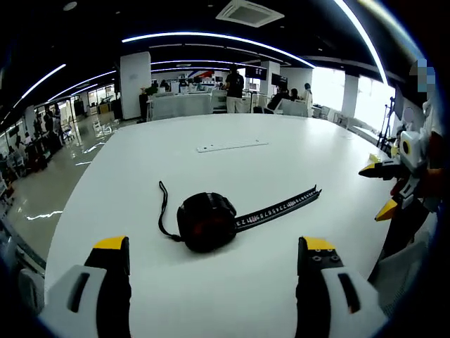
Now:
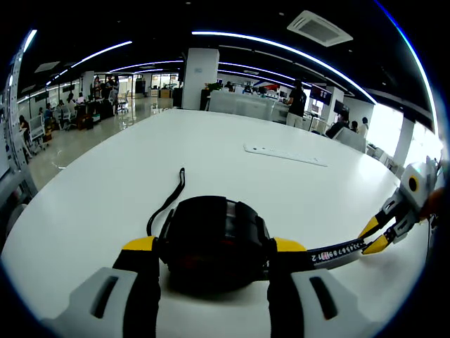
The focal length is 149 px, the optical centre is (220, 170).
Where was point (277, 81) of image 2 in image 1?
[211, 67]
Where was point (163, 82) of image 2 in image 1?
[100, 96]
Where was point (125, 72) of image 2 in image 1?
[62, 97]
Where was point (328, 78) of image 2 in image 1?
[261, 54]
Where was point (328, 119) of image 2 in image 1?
[267, 92]
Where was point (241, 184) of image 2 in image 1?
[205, 180]
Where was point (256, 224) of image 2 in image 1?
[223, 200]
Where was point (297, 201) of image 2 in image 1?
[248, 179]
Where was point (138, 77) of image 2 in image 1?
[75, 98]
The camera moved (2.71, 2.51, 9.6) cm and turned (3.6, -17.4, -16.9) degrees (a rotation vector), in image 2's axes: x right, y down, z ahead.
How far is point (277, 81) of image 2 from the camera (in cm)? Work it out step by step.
Match in image 1: (211, 67)
Lens distortion: too large to triangulate
Depth by eye ≈ 519.8 cm
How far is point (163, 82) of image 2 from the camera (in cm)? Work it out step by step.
Match in image 1: (100, 96)
Lens distortion: too large to triangulate
Depth by eye ≈ 494.0 cm
